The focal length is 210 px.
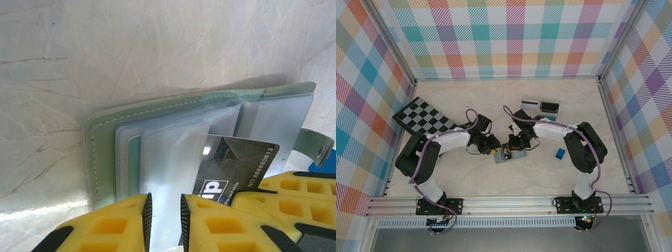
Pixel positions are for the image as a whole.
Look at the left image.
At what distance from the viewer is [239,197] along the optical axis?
0.387 feet

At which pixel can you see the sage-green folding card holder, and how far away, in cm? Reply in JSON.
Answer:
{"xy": [105, 152], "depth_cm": 8.6}

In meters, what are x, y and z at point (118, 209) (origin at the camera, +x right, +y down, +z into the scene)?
(-0.017, 0.029, 0.073)

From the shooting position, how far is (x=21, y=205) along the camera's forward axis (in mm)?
81

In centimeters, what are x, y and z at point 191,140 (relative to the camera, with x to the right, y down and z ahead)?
(1.2, 0.7, 9.4)

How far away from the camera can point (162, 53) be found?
8.2 cm

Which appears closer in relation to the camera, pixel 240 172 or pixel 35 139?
pixel 35 139

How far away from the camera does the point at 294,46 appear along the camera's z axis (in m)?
0.13

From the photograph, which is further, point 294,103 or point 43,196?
point 294,103

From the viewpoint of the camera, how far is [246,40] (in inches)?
4.11

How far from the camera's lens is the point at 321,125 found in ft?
0.76

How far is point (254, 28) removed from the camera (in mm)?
104

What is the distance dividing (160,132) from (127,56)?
0.104 ft

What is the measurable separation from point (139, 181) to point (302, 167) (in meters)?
0.27

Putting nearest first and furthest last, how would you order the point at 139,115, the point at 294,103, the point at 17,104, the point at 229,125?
the point at 17,104
the point at 139,115
the point at 229,125
the point at 294,103

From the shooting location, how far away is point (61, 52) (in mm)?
64

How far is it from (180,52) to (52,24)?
0.158 feet
